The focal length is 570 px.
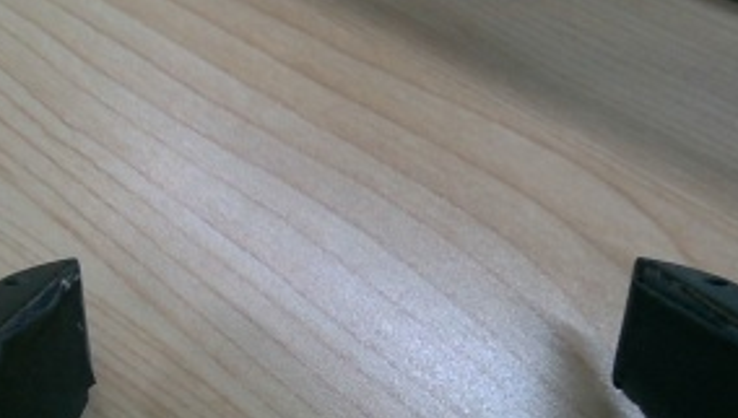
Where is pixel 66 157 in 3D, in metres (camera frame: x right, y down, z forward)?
(-0.074, -0.013, 0.131)

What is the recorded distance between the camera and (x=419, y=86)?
14.2cm

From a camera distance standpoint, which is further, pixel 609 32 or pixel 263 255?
pixel 609 32

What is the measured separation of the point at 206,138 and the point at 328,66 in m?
0.036

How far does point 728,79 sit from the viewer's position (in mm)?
144

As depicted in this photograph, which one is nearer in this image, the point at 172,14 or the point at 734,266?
the point at 734,266

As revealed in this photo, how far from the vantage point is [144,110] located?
138 millimetres

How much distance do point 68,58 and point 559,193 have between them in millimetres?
129

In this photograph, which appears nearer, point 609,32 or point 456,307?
point 456,307

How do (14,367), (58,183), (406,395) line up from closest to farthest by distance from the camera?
(14,367), (406,395), (58,183)

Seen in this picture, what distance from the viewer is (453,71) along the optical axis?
14.5cm

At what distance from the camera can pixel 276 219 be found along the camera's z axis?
12.4cm

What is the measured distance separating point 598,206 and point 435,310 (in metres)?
0.043

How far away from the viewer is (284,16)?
6.06 inches

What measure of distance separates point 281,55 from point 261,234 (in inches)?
2.04

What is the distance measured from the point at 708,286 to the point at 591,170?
0.056 metres

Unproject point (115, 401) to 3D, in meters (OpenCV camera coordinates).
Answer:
(-0.050, 0.038, 0.104)

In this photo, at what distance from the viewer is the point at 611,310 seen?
116mm

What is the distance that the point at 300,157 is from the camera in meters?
0.132

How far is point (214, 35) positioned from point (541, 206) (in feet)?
0.309

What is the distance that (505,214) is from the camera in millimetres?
126

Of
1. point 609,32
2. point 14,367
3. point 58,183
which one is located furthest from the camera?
point 609,32

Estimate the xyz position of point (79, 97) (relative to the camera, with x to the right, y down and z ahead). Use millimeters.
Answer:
(-75, -29, 140)
